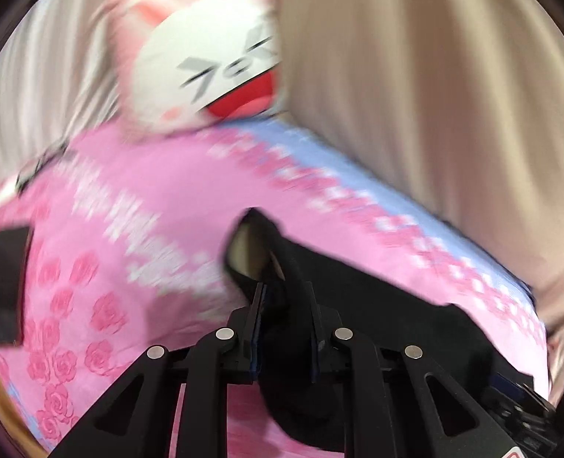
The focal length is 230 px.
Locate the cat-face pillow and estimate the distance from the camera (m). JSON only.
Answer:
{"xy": [212, 71], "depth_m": 0.295}

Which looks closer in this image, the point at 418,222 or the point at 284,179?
the point at 284,179

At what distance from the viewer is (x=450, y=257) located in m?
0.367

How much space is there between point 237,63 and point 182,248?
1.056 feet

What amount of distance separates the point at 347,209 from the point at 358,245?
3.03 inches

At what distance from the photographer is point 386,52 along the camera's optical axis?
264 mm

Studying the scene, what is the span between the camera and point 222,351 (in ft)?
0.224

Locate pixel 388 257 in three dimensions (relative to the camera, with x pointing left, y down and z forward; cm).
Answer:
(-15.4, 4.0, 30.2)

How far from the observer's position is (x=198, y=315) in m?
0.170

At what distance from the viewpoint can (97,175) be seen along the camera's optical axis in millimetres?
232

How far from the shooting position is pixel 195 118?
34.7cm

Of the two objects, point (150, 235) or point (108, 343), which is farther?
point (150, 235)

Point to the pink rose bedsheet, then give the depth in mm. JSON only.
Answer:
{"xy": [138, 214], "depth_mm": 216}

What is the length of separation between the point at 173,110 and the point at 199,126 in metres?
0.069

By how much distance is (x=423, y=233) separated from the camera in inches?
15.14

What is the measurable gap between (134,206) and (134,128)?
0.184 meters

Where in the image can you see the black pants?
[378, 292]

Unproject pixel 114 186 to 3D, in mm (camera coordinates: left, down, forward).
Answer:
(214, -56, 231)

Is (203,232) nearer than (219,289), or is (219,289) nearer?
(219,289)

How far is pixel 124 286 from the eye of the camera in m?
0.159
